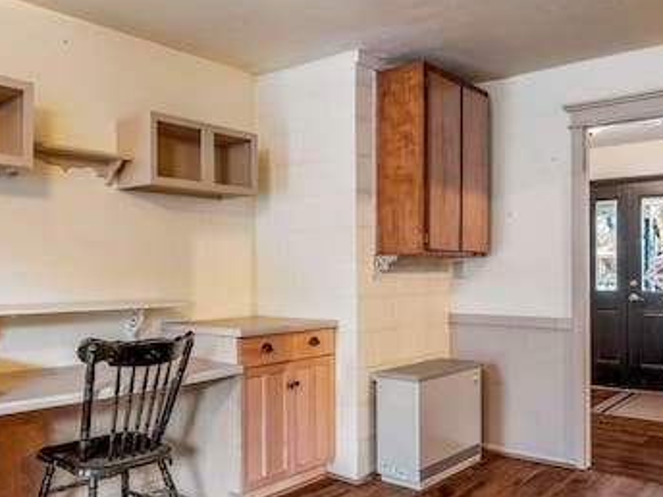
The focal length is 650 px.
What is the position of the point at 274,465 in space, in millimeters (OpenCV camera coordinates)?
(-285, 1069, 3180)

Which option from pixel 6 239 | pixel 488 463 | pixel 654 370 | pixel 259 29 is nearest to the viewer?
pixel 6 239

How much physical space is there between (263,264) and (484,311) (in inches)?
56.9

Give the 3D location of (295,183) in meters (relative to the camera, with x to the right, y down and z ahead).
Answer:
(-0.22, -0.37, 3.78)

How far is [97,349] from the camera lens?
217cm

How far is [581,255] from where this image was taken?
3.93 meters

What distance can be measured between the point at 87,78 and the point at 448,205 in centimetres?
203

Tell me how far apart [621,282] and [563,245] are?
2786 millimetres

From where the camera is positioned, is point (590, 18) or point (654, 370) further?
point (654, 370)

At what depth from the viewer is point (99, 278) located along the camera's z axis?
3042mm

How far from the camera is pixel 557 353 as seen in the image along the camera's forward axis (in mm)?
3967

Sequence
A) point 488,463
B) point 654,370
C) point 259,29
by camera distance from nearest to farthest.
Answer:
point 259,29 < point 488,463 < point 654,370

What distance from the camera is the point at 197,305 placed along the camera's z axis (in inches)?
139

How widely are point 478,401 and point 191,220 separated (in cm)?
199

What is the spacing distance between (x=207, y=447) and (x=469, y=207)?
2040mm

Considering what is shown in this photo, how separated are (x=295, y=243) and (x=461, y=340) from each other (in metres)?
1.33

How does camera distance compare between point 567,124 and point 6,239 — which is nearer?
point 6,239

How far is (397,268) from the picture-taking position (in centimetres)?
388

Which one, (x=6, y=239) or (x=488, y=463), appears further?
(x=488, y=463)

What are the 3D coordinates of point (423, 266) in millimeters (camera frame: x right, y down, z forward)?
(549, 117, 4119)

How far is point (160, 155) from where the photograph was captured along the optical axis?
3.37 metres

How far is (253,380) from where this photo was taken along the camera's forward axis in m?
3.08

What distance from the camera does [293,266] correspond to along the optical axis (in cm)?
377
